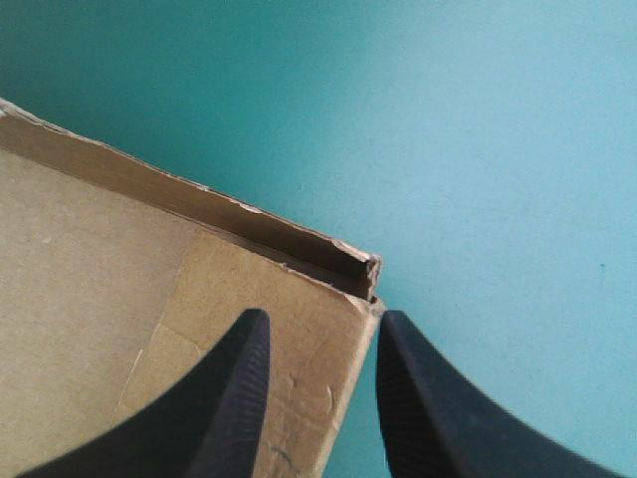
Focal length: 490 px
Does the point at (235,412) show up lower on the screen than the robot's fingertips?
yes
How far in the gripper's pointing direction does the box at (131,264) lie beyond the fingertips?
5.9 inches
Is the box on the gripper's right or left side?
left
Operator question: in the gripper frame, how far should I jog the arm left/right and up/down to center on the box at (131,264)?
left 4.2 inches / down 2.1 inches
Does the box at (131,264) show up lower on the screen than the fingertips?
no
